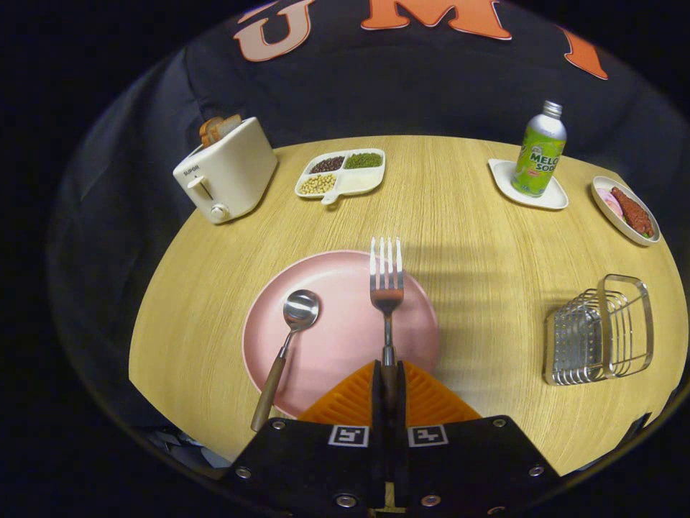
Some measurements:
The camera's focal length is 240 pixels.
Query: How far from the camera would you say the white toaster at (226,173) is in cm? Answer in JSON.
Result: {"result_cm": 33.8}
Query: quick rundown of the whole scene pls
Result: A gripper is holding a fork over a pink plate on a light wood table, with a spoon resting on the plate. Around it are a white toaster with bread, a divided dish of beans, a green bottle on a small white dish, a plate of food and a metal wire basket. Behind the table is a dark backdrop with large letters, mostly orange.
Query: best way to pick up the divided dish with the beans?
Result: Keep it level, avoid spilling
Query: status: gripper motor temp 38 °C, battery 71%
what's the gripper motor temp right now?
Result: The gripper motor temp is 38 °C.
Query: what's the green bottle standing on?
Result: A small white dish
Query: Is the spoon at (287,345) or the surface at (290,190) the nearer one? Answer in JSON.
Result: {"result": "spoon at (287,345)"}
